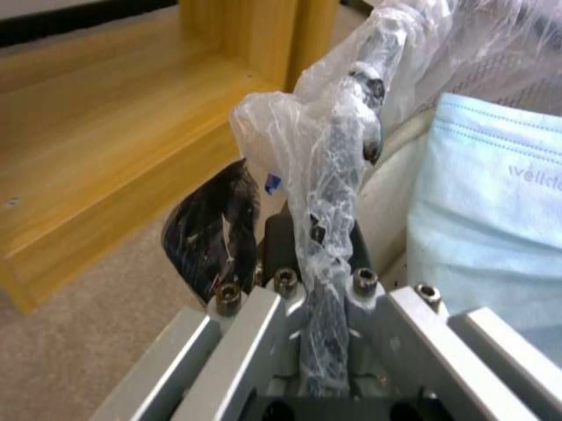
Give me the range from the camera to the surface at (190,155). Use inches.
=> Depth: 21.4 inches.
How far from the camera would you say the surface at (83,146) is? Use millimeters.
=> I'd estimate 468 millimeters.
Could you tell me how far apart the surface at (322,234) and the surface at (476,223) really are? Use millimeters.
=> Estimated: 96 millimeters.
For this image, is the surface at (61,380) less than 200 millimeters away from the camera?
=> No.
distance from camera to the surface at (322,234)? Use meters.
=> Close to 0.099 meters.
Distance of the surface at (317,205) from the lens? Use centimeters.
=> Its depth is about 10.1 centimeters.
